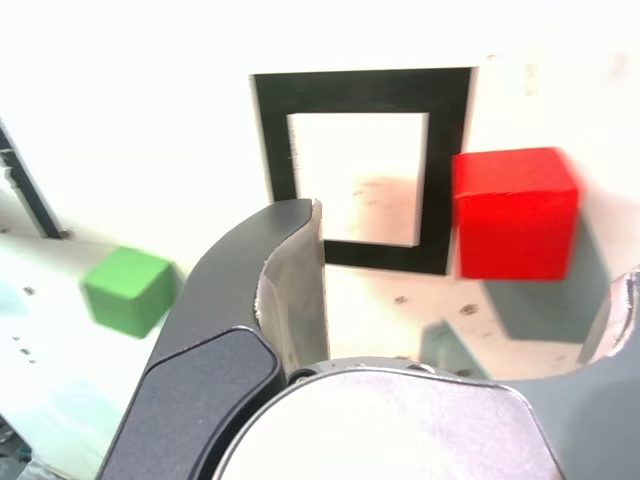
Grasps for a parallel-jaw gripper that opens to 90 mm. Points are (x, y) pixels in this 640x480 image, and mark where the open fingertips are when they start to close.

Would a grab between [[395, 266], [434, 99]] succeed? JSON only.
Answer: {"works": false, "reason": "slips"}

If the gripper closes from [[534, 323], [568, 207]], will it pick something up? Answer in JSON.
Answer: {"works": false, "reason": "finger_hits_object"}

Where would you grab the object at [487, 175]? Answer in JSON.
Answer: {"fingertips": [[429, 204], [589, 199]]}

